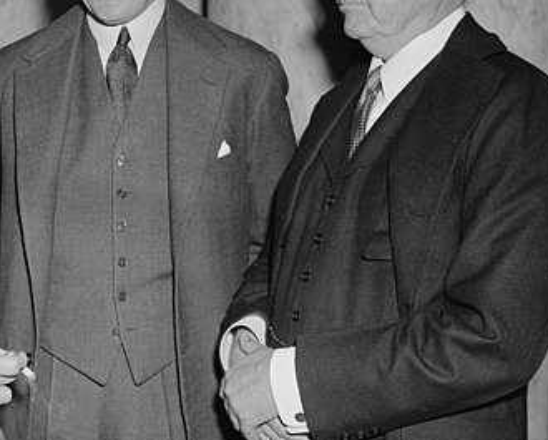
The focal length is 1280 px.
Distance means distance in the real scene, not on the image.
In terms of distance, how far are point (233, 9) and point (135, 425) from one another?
1108 millimetres

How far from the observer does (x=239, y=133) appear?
2675 millimetres

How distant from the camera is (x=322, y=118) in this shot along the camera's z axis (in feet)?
8.19

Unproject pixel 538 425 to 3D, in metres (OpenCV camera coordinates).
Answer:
(0.65, 0.51, 3.26)

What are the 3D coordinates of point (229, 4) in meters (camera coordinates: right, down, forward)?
(-0.11, -0.54, 3.16)

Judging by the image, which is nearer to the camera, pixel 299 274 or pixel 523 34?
pixel 299 274

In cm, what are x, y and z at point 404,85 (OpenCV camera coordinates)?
(24, -25, 236)

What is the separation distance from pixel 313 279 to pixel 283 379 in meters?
0.19

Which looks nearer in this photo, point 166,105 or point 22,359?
point 22,359

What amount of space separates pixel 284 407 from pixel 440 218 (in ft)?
1.44

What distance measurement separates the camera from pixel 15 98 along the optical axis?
2649mm

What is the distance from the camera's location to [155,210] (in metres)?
2.59

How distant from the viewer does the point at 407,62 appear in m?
2.37

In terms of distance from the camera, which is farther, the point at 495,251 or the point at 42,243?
the point at 42,243

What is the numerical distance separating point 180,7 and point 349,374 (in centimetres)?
92

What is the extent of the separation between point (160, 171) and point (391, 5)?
1.91 ft

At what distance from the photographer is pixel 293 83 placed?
3.11 meters

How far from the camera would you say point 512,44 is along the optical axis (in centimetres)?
302

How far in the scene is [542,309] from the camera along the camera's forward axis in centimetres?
221

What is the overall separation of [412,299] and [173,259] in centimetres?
55

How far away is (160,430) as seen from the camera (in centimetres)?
261
